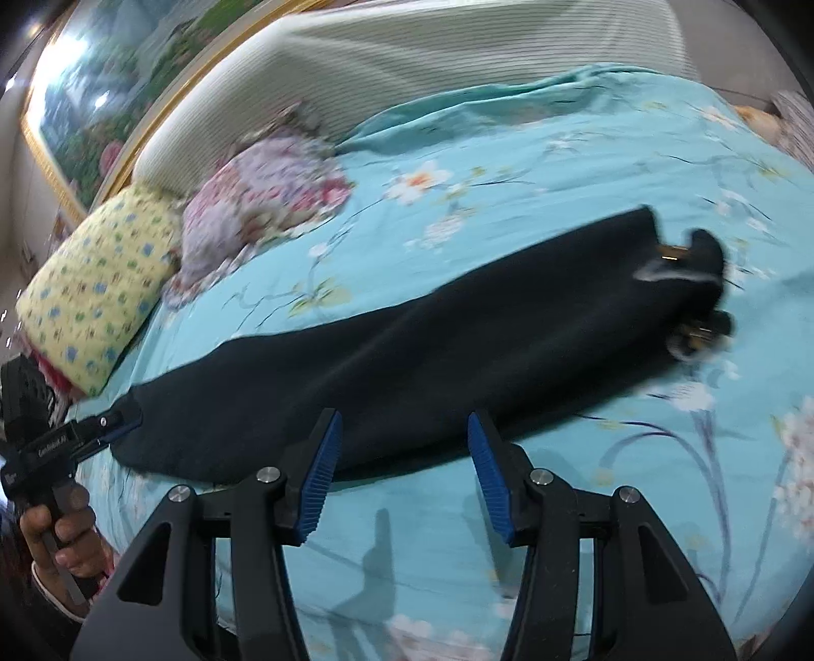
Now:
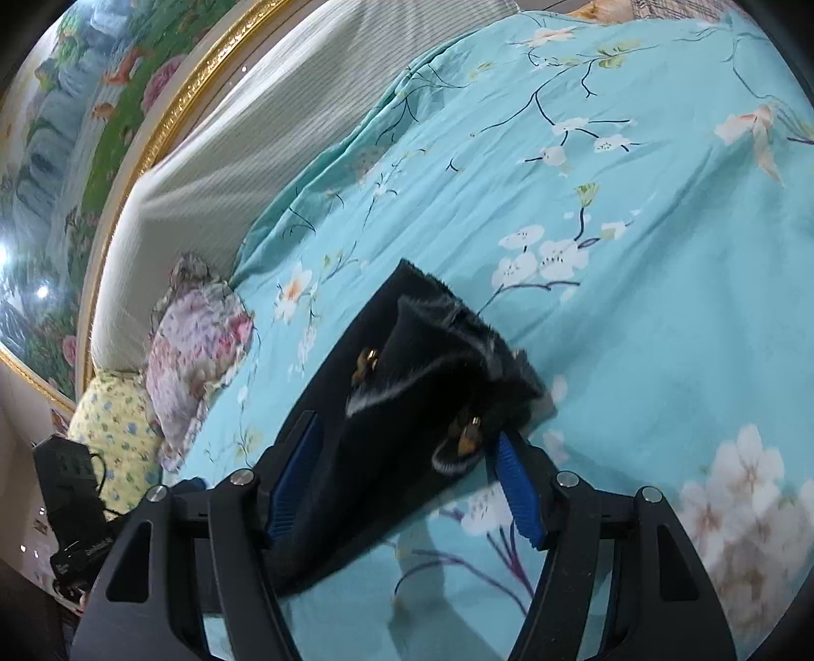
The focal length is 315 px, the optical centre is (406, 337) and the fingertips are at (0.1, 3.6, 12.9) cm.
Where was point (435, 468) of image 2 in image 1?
[670, 353]
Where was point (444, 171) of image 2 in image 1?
[632, 165]
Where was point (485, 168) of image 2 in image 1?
[670, 183]
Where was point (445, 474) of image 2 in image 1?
[678, 358]
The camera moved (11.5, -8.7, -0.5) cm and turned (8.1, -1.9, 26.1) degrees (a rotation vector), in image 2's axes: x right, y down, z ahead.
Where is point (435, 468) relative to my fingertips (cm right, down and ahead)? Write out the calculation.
Match in image 1: (670, 353)
Lens distortion: too large to triangulate
Estimated depth: about 11.7 cm
Right of the camera: about 1.1 cm
Down from the camera: about 5.2 cm
From the fingertips = (right, down, depth) - fingertips = (1.1, 5.2, 11.7) - (0.1, 3.6, 12.9) = (1.0, 1.6, -1.2) cm
Between the fingers? maybe
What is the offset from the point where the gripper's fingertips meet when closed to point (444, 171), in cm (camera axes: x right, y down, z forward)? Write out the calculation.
Match in image 1: (632, 165)
Lens distortion: too large to triangulate
Estimated depth: about 26.0 cm
Right of the camera: about 3.6 cm
Down from the camera: about -15.3 cm
From the fingertips = (right, down, depth) - fingertips = (3.6, -15.3, 26.0) - (0.1, 3.6, 12.9) = (3.5, -18.9, 13.1) cm
Between the fingers? no
